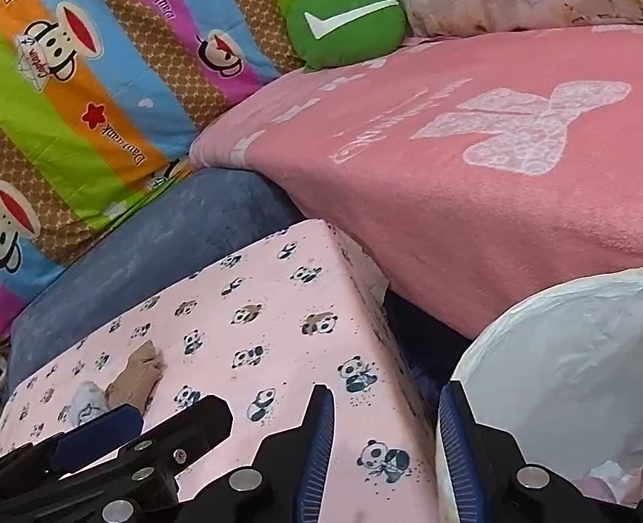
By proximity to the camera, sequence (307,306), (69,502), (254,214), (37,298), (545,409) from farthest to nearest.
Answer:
(37,298)
(254,214)
(307,306)
(545,409)
(69,502)

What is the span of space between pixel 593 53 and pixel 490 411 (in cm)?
62.4

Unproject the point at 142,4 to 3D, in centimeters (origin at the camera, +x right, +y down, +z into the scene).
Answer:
(-47.9, -65.3, 88.3)

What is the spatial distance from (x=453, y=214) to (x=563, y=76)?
325mm

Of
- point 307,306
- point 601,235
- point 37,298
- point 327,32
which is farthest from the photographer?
point 327,32

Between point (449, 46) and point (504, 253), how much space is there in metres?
0.749

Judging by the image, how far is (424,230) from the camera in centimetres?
47.7

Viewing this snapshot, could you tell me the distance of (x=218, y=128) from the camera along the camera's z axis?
1.095m

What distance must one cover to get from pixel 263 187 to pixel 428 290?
1.458 feet

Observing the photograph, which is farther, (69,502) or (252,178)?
(252,178)

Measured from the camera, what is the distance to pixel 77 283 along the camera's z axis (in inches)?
34.15

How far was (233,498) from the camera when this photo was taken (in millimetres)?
73

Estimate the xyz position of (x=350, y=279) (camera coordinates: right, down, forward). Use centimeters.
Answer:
(3.0, 1.8, 43.9)

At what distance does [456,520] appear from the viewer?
0.592ft

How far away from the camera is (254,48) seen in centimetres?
114.5

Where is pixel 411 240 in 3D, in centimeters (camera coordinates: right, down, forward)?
(10.8, -2.6, 51.3)

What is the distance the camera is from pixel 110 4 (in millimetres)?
840

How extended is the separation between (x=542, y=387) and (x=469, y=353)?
0.107m

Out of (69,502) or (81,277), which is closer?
(69,502)

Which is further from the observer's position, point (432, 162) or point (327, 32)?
point (327, 32)

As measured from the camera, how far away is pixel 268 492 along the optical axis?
0.077 m

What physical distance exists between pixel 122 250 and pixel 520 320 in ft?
2.819

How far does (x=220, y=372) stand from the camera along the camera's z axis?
1.284ft
